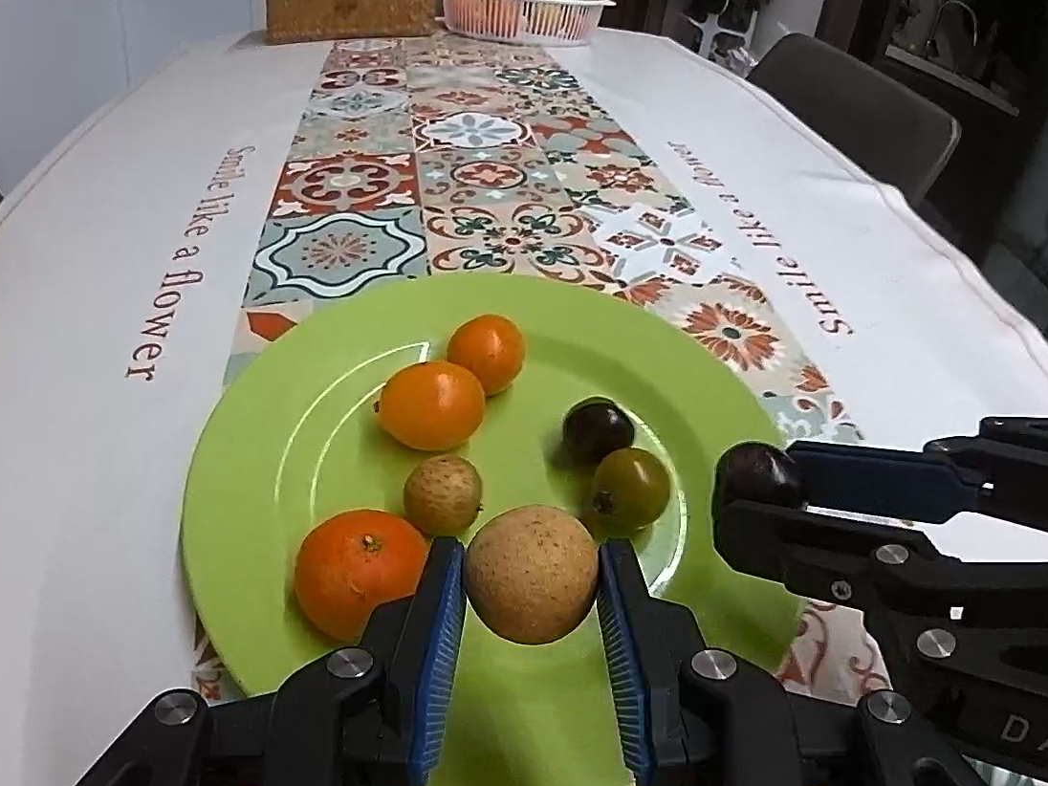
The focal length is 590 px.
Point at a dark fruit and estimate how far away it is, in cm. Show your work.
Position in the image: (598, 430)
Opposite edges: (563, 447), (625, 413)
Apparent size = √((625 - 563)² + (447 - 413)²) = 71 px
Physical size ≈ 2.5 cm
Distance from the camera = focal length · physical size / apparent size = 590 · 2.5 / 71 = 20.8 cm
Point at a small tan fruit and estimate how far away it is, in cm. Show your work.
Position in the image: (443, 494)
Opposite edges: (403, 496), (482, 496)
Apparent size = 482 - 403 = 79 px
Physical size ≈ 2.5 cm
Distance from the camera = focal length · physical size / apparent size = 590 · 2.5 / 79 = 18.7 cm
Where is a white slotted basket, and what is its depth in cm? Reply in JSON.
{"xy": [524, 10], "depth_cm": 68.3}
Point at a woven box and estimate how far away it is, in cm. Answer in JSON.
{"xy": [349, 7], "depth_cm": 67.0}
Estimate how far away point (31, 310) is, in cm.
25.4
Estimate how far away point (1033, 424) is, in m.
0.12
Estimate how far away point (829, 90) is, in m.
0.62
